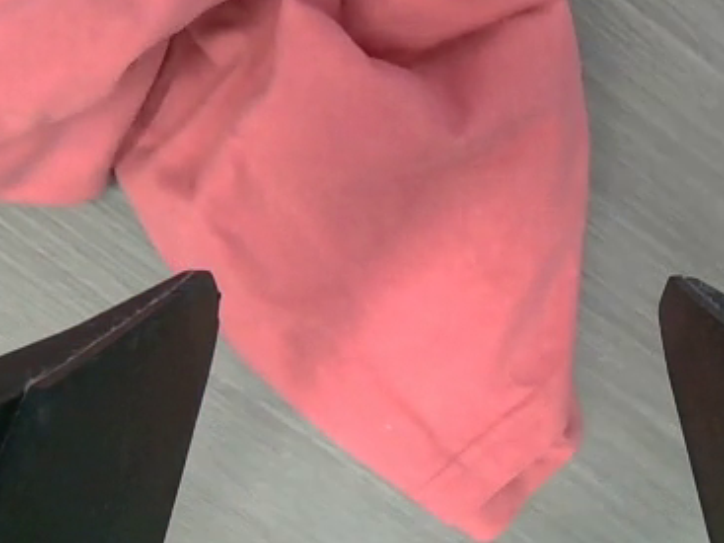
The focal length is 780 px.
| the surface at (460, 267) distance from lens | 27.0 centimetres |
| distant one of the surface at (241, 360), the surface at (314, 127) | The surface at (241, 360) |
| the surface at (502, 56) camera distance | 26.3 centimetres |
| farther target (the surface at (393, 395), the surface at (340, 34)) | The surface at (393, 395) |
